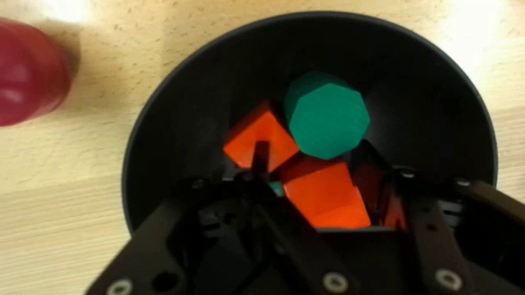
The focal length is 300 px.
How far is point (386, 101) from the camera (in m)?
0.165
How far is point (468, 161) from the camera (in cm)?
14.0
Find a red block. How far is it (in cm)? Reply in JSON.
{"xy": [328, 200], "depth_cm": 15.8}
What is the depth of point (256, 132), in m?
0.151
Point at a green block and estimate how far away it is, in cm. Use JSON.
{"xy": [332, 123], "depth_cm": 14.0}
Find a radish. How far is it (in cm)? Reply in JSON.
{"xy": [28, 78], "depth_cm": 13.6}
